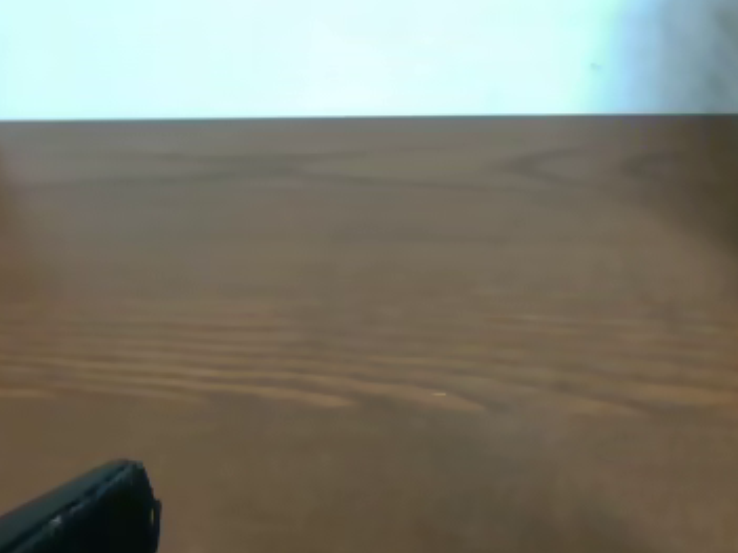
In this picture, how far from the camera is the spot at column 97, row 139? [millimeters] about 649 mm
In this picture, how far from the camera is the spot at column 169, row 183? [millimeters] about 561 mm
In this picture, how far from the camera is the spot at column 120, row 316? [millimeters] about 425 mm
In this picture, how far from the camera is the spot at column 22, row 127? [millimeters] about 698 mm
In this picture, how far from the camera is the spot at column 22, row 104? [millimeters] about 697 mm
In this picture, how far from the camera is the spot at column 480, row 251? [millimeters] about 429 mm
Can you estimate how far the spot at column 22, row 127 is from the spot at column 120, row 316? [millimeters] about 366 mm
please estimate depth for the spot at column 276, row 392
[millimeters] about 353 mm
